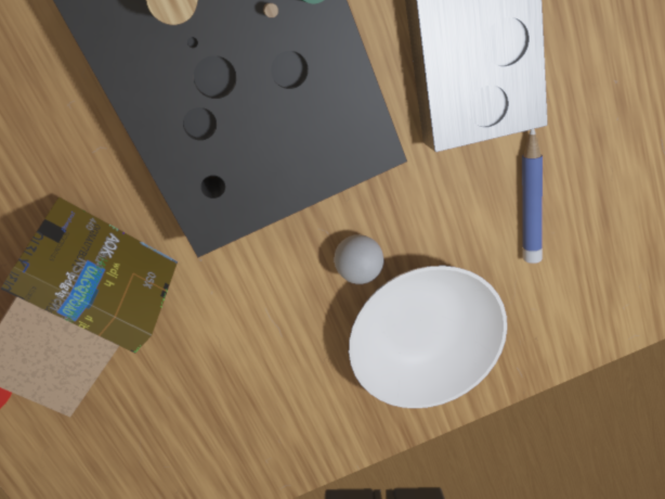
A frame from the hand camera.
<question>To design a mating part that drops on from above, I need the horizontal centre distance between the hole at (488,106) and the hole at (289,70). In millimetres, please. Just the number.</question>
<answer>169</answer>
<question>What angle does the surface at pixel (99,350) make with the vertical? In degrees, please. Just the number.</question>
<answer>90</answer>
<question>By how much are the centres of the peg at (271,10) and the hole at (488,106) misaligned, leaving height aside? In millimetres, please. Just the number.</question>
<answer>194</answer>
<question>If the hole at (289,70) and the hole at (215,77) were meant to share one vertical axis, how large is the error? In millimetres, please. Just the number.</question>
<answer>54</answer>
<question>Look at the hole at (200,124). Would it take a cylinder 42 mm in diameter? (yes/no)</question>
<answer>No.</answer>
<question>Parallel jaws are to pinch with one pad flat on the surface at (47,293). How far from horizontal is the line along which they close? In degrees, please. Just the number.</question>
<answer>67</answer>
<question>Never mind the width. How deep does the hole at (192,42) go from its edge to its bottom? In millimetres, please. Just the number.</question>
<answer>6</answer>
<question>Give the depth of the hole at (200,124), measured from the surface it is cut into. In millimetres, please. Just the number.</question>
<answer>9</answer>
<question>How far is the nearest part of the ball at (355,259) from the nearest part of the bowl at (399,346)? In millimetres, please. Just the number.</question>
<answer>10</answer>
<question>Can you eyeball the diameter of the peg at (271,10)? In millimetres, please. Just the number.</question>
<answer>9</answer>
